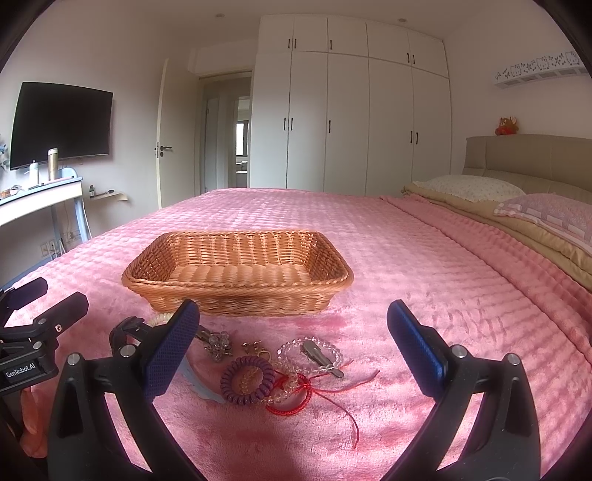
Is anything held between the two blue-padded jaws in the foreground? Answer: No, the jaws are open and nothing is held between them.
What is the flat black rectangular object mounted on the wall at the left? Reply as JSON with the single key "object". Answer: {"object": "television"}
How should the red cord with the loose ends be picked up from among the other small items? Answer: Pinch it gently and lift slowly so its loose ends don't snag or drag the nearby items along.
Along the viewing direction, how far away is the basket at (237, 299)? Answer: about 0.25 metres
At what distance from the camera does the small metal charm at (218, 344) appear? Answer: about 0.21 metres
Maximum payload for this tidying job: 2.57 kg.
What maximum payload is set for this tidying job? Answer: The maximum payload is set at 2.57 kg.
